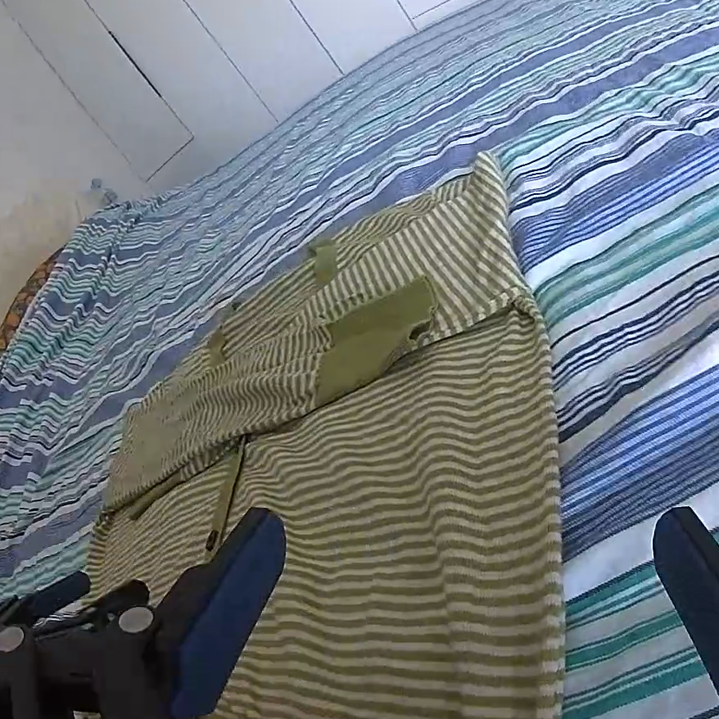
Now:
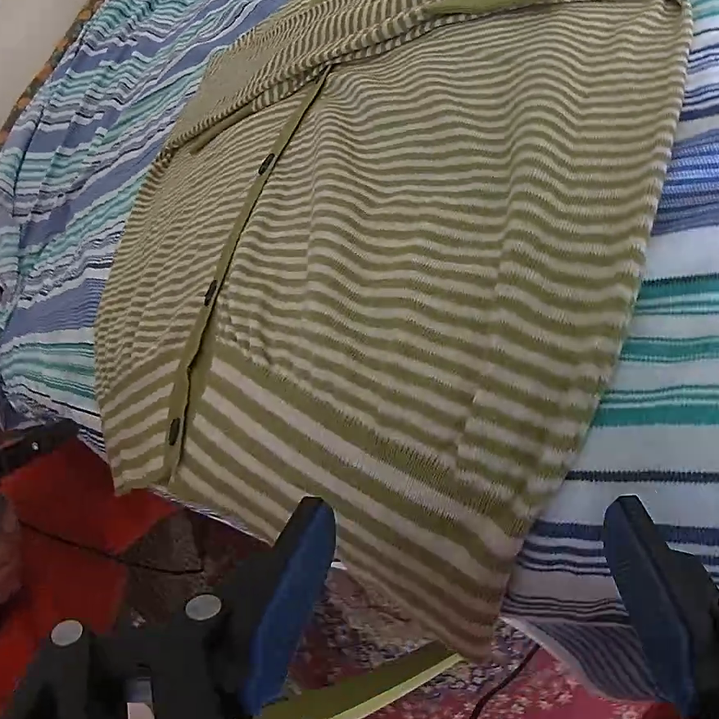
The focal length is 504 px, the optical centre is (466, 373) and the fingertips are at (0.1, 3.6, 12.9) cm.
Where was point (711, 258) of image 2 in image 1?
[616, 562]
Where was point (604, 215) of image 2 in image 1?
[521, 557]
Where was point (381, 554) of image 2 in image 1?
out of view
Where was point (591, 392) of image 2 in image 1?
[553, 703]
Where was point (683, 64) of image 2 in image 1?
[549, 385]
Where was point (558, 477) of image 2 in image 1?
out of view
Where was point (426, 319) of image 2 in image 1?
[402, 679]
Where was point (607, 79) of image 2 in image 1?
[490, 421]
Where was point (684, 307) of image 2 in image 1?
[606, 610]
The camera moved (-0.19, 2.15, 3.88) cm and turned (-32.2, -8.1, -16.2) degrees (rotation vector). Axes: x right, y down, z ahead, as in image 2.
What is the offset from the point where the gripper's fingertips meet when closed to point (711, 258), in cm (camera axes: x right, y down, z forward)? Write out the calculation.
Match in image 1: (616, 562)
Lens distortion: too large to triangulate
Depth by eye ≈ 13.1 cm
Right of the camera ≈ 7.1 cm
Down from the camera ≈ -3.3 cm
Offset = (right, down, depth) − fingertips = (7.1, -3.3, 13.1) − (0.1, 3.6, 12.9) = (7.0, -6.9, 0.2) cm
Between the fingers? no
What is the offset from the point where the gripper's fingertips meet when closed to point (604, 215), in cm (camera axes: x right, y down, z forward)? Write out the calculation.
Match in image 1: (521, 557)
Lens distortion: too large to triangulate
Depth by eye ≈ 14.9 cm
Right of the camera ≈ 4.4 cm
Down from the camera ≈ -5.0 cm
Offset = (right, down, depth) − fingertips = (4.4, -5.0, 14.9) − (0.1, 3.6, 12.9) = (4.3, -8.6, 2.0) cm
Between the fingers? no
